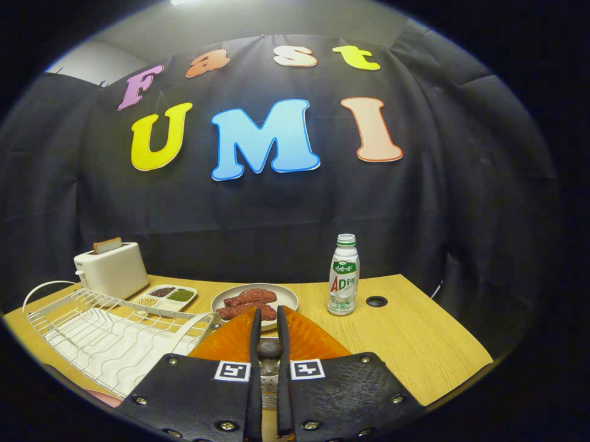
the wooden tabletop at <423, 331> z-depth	271 millimeters
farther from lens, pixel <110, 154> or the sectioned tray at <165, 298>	Pixel <110, 154>
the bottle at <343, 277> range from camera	369 millimeters
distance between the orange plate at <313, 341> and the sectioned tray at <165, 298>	504 millimeters
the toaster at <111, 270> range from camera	338 millimeters
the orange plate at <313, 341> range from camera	83 millimeters
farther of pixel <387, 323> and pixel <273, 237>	Pixel <273, 237>
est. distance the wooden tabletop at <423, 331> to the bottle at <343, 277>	222 millimeters
